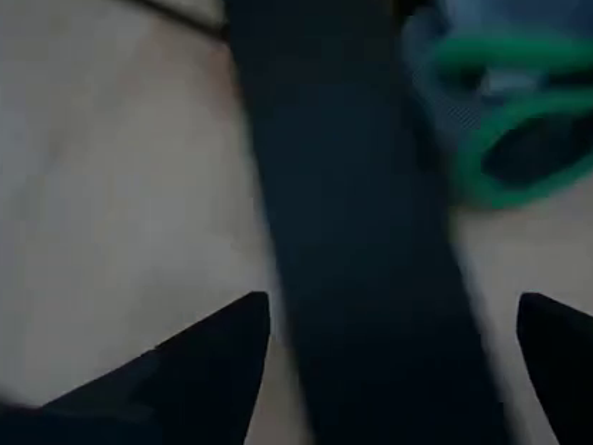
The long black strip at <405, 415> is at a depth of 116mm.
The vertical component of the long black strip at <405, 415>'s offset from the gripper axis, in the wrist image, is 30mm down.
